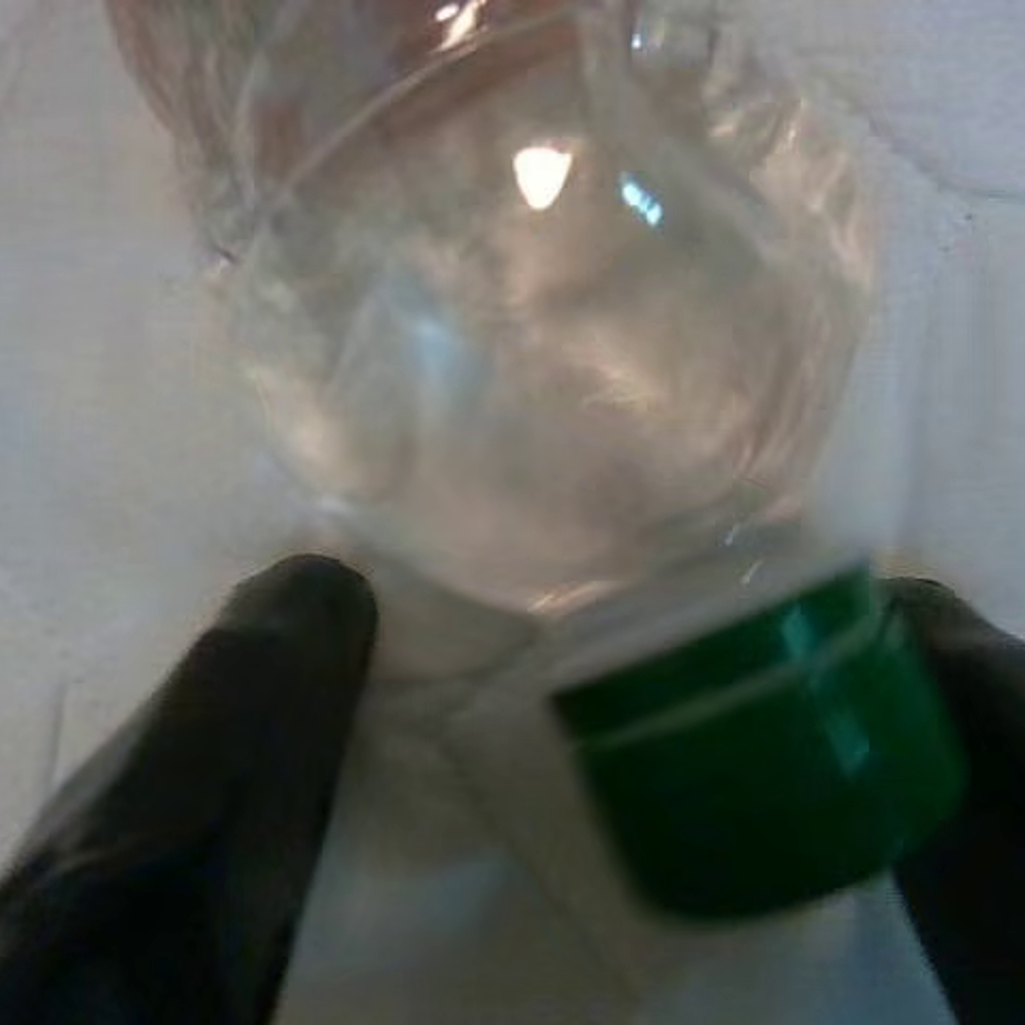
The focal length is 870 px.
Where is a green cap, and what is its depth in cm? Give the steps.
Pixel: (771, 759)
Edges: (608, 829), (934, 690)
Span in pixels = sqrt((934 - 608)^2 + (829 - 690)^2) = 354 px
True span ≈ 2.8 cm
Depth = focal length * true span / span in pixels = 870 * 2.8 / 354 = 6.9 cm
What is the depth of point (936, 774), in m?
0.067
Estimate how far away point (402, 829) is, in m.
0.095
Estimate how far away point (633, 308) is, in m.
0.097
